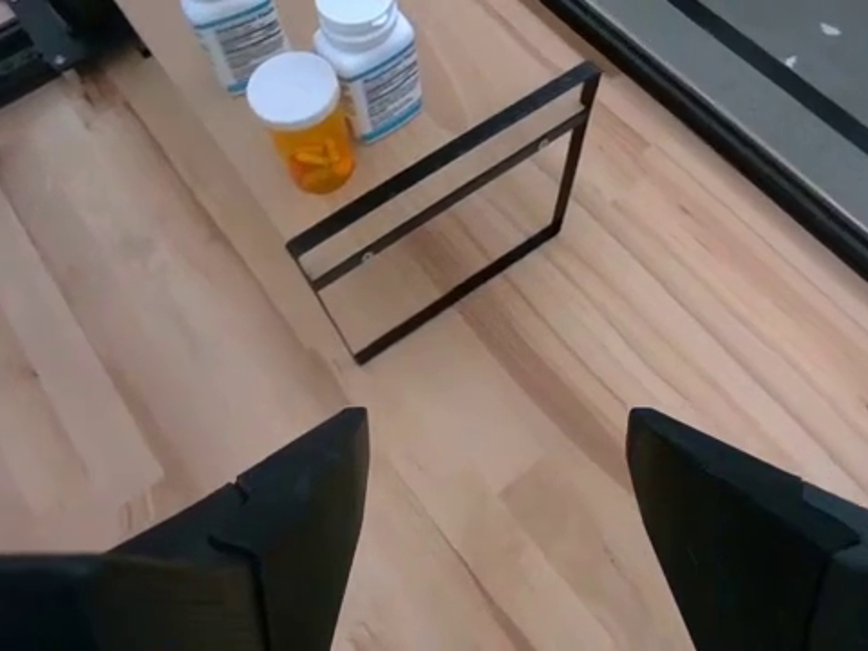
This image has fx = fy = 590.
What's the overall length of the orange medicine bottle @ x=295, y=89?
approx. 73 mm

